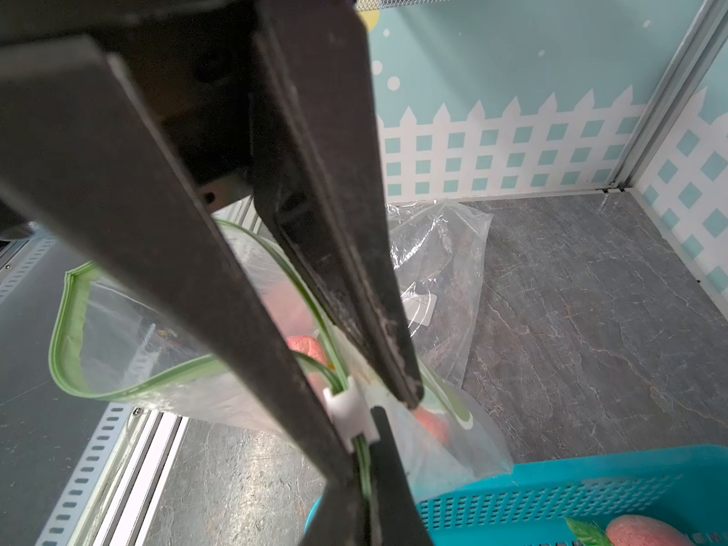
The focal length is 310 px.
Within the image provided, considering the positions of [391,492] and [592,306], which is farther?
[592,306]

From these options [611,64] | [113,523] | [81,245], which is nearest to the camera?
[81,245]

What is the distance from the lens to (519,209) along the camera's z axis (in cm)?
56.3

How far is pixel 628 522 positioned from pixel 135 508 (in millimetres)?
499

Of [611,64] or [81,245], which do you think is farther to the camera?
[611,64]

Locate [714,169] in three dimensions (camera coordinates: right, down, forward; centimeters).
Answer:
(51.4, -14.1, 44.3)

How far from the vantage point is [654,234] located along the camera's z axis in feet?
1.617

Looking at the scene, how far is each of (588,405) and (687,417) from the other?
9.9 cm

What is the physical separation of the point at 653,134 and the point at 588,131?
9.8cm

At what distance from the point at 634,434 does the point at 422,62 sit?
539 millimetres

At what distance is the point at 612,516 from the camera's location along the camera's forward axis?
0.974 ft

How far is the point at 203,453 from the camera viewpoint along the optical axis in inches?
15.11

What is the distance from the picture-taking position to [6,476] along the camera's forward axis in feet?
1.291

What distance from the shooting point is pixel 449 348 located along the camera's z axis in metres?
0.423

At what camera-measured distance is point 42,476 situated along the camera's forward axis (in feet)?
1.275

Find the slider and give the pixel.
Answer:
(351, 412)

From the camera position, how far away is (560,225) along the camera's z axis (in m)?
0.528

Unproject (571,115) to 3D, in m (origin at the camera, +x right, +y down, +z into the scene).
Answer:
(0.365, -0.258, 0.529)
